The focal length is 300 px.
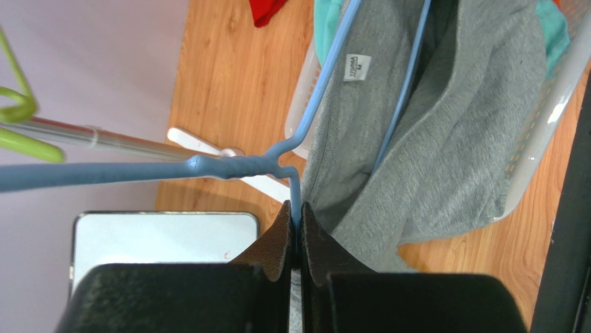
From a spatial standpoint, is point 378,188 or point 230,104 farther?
point 230,104

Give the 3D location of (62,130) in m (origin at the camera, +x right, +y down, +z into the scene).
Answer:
(-0.256, -0.042, 0.319)

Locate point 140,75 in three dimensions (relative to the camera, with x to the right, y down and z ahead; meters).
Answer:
(-0.331, -0.195, 0.617)

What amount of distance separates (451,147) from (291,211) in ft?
0.637

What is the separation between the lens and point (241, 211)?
50.7 centimetres

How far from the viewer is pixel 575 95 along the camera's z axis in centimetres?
32.6

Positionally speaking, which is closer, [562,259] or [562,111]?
[562,111]

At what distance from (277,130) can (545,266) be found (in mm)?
410

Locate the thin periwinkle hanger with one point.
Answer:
[229, 166]

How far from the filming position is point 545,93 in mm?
258

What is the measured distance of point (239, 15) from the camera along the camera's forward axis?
590mm

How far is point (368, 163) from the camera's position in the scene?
19.1 centimetres

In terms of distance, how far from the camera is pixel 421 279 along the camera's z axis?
0.108 feet

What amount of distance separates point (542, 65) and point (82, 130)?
0.466 meters

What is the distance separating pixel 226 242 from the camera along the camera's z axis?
1.636 feet

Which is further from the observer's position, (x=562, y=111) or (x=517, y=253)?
(x=517, y=253)

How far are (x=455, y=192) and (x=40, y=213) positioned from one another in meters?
0.647

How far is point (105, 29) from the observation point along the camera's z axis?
549mm
